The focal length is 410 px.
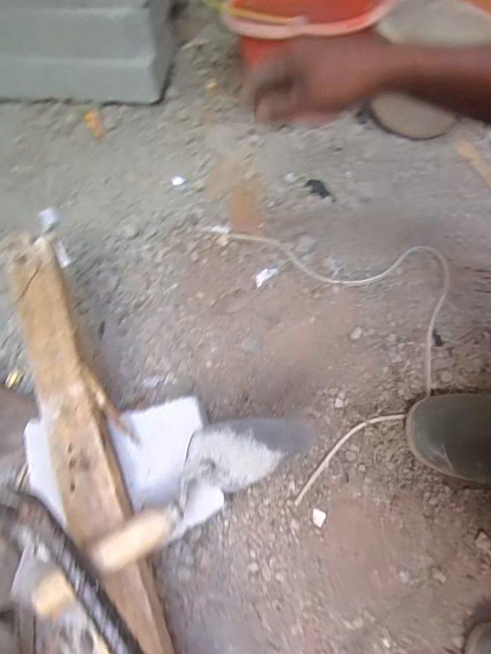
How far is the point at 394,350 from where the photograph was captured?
1.900 feet

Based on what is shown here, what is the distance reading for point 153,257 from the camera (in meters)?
0.673

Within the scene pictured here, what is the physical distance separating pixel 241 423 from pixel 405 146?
65.7 cm

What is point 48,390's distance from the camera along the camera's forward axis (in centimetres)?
43.6

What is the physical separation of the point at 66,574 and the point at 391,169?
0.774m

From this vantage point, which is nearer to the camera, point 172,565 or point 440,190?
point 172,565

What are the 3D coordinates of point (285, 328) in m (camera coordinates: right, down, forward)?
(0.059, 0.002, 0.604)

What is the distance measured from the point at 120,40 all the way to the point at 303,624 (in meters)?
0.877

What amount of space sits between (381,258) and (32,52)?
715 millimetres

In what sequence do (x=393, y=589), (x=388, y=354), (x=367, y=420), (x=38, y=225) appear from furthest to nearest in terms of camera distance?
(x=38, y=225) > (x=388, y=354) > (x=367, y=420) > (x=393, y=589)

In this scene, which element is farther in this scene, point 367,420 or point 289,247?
point 289,247

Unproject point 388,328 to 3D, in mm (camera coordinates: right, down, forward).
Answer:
(209, 3, 594)

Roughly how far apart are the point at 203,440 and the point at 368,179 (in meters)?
0.576

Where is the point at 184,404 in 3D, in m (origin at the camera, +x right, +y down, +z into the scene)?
(-0.069, 0.088, 0.460)

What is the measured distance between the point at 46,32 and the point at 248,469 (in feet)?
2.545

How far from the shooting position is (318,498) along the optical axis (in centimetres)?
48.3

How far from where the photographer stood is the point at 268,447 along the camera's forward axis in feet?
1.331

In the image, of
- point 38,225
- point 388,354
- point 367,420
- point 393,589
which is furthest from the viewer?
point 38,225

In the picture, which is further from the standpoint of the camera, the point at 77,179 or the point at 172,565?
the point at 77,179

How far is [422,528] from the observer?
457 mm

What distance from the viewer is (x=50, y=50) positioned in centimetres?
72.2

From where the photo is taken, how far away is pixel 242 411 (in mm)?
539

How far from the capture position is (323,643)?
41.9 centimetres
